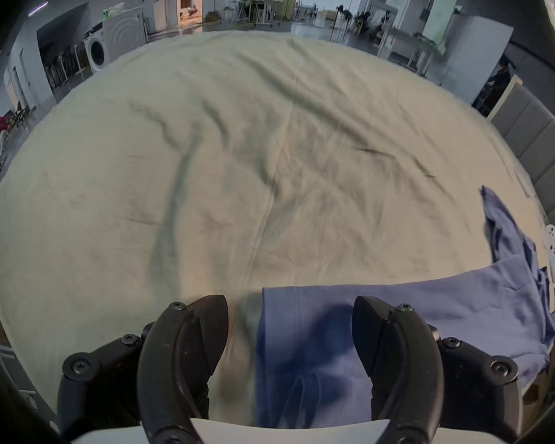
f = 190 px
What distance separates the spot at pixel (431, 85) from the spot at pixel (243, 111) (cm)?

It comes to 80.2 centimeters.

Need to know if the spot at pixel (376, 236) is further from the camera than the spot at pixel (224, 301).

Yes

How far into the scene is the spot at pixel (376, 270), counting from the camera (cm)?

Approximately 11.8 centimeters.

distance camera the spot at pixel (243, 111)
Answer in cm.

18.0 centimeters.

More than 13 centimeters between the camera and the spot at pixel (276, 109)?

Yes

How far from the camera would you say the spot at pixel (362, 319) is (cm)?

Depth: 9.3 centimeters.

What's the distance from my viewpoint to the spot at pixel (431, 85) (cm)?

That's 44.7 centimeters.

